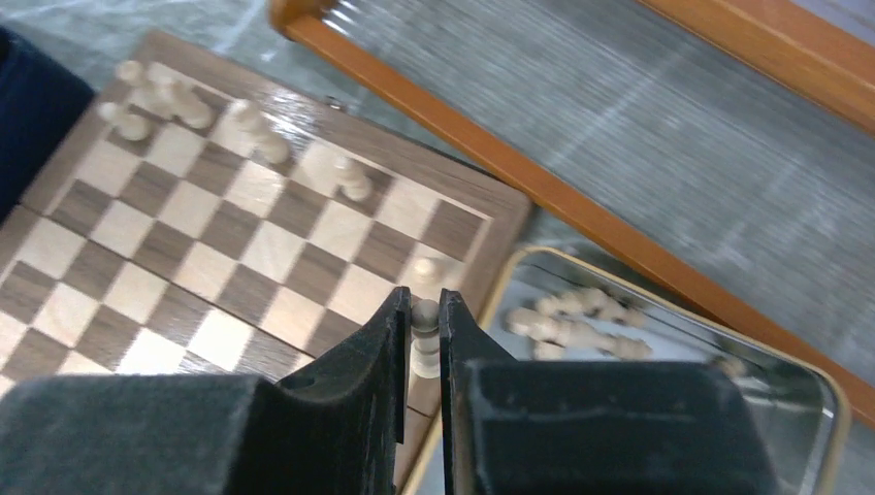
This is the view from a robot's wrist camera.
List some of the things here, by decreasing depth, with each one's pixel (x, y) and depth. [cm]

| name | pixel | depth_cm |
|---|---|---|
| dark blue object | [40, 100] | 28.2 |
| wooden chessboard | [148, 243] | 27.3 |
| brown wooden frame | [628, 244] | 27.2 |

